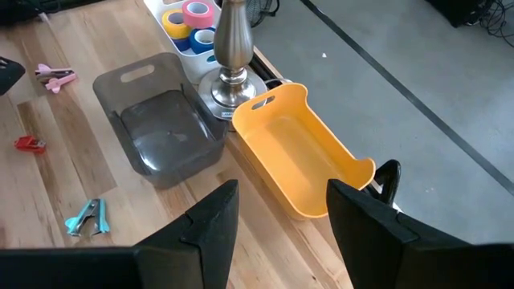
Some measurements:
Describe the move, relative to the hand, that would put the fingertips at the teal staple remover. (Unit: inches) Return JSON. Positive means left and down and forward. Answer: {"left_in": 9.9, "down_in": 6.3, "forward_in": 8.5}
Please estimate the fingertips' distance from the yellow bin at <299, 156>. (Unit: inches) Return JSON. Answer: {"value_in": 13.8}
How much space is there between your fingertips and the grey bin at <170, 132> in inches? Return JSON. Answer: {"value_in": 15.2}
